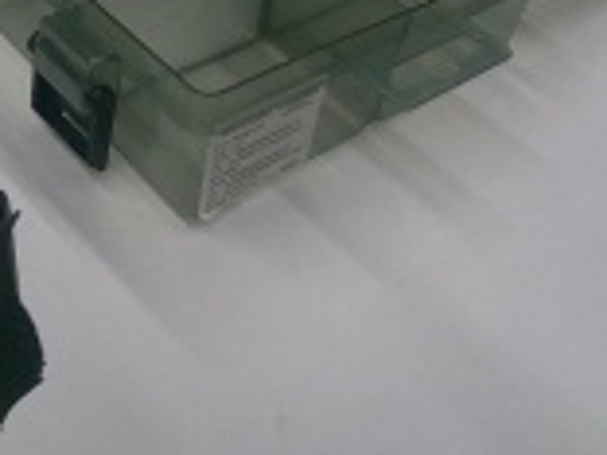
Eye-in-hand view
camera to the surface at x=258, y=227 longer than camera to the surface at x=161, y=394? Yes
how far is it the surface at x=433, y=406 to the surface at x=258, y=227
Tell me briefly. About 5.9 centimetres apart.
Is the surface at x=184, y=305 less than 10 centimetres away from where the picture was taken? No
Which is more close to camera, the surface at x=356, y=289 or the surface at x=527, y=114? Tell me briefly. Closer: the surface at x=356, y=289
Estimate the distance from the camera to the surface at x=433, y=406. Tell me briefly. Roughly 18.3 centimetres.
